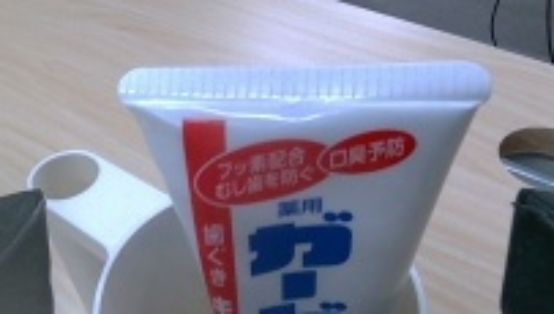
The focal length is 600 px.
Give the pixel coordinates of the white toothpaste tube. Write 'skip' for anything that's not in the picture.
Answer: (304, 249)
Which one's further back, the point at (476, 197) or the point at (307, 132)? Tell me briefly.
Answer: the point at (476, 197)
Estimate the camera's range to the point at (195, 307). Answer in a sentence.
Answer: That's 178 millimetres.
